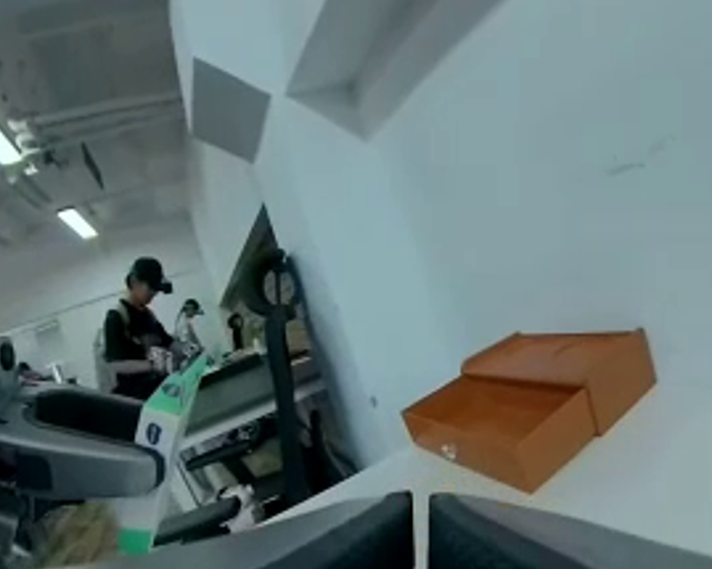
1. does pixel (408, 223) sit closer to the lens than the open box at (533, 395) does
no
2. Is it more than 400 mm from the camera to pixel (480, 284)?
yes
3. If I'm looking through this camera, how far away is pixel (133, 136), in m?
Approximately 3.878 m.
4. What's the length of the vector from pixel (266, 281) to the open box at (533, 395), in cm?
They're about 86.2 cm apart.
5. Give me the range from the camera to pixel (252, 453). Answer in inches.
Somewhere near 63.7 in.
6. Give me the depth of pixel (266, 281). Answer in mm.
1199 mm, roughly.
